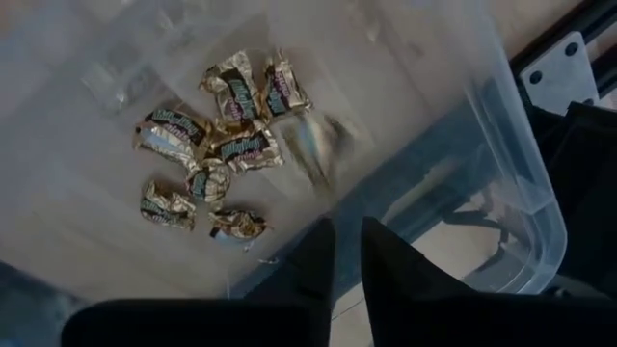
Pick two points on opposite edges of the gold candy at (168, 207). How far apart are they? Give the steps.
Real span ≈ 2.6 cm
Endpoints: (164, 224), (173, 191)
Apparent span = √((173 − 164)² + (224 − 191)²) = 34 px
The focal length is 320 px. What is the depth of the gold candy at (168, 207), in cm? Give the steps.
Depth = focal length × real span / apparent span = 320 × 2.6 / 34 = 24.5 cm
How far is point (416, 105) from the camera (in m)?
0.252
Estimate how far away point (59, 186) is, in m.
0.227
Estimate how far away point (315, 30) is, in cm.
21.4
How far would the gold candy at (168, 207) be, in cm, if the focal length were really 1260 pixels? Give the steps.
Depth = focal length × real span / apparent span = 1260 × 2.6 / 34 = 96.4 cm
